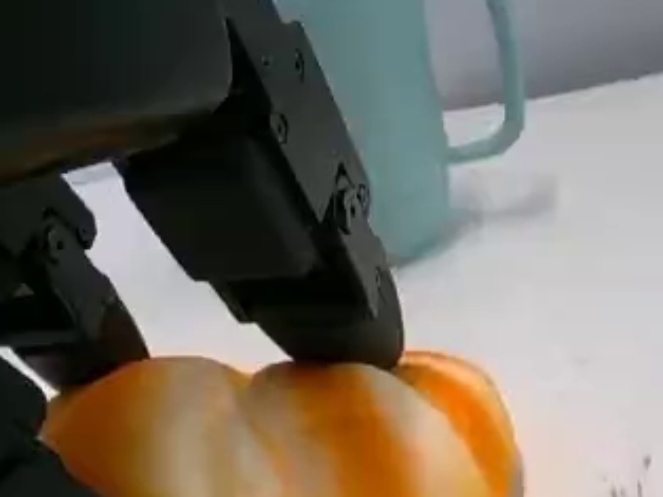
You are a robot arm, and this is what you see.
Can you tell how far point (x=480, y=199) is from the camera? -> 0.328 m
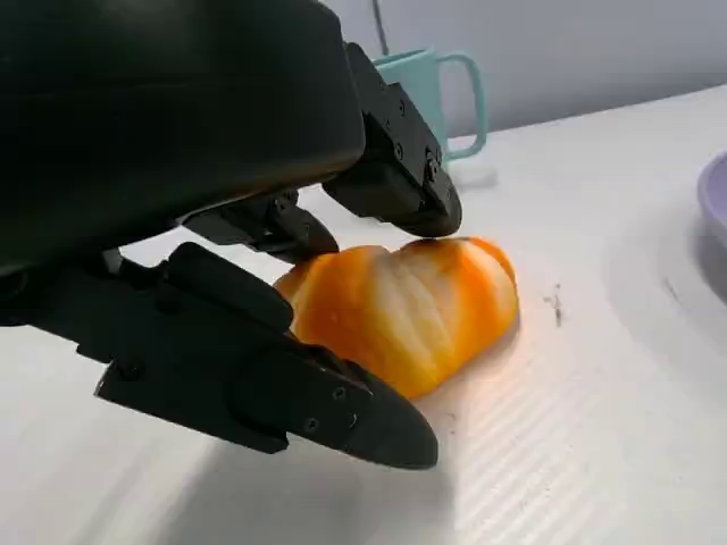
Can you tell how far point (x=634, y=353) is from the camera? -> 0.158 m
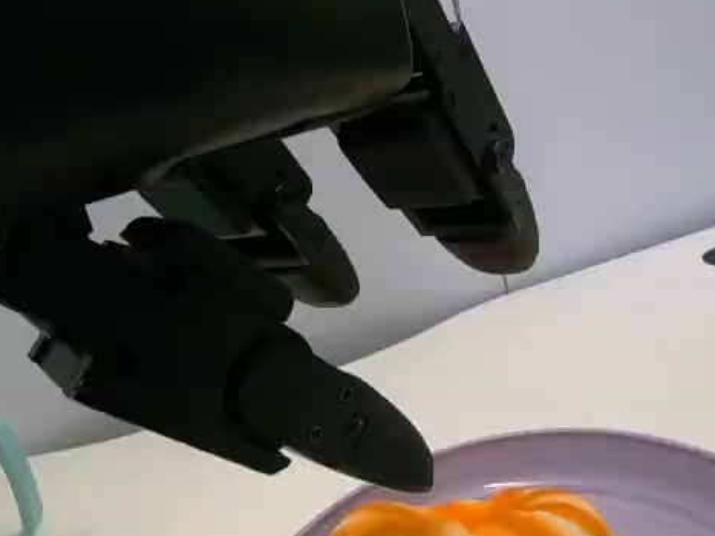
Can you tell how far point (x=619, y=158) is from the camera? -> 0.508 m
